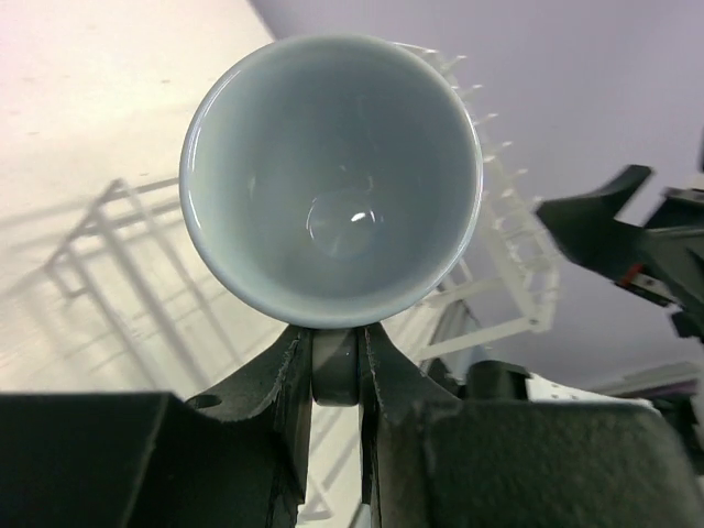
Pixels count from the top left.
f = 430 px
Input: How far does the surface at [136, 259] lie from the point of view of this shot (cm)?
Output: The camera is 39.1 centimetres from the surface at [136, 259].
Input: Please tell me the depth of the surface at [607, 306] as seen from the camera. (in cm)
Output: It's about 75.9 centimetres away.
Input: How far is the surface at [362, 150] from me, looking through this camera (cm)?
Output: That's 14.9 centimetres.
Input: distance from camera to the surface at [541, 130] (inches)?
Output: 26.7 inches from the camera.
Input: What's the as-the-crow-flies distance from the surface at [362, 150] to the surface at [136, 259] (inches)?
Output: It's about 12.6 inches.
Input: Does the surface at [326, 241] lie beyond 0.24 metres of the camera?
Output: Nope.
